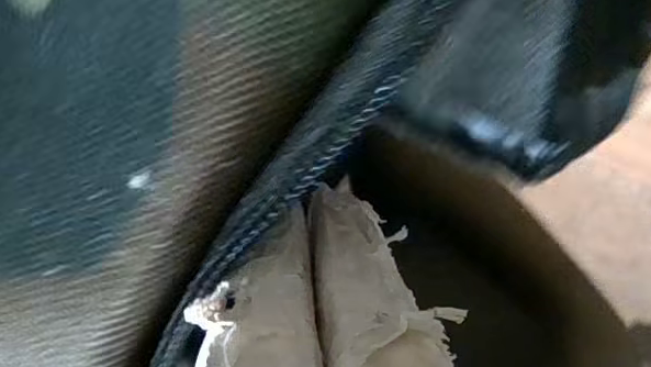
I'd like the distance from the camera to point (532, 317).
It's about 0.592 m away.
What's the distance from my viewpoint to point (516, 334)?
Depth: 0.574 m.
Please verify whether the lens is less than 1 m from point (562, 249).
yes
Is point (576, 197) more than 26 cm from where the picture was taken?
yes
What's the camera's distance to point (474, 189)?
Somewhere near 0.568 m.
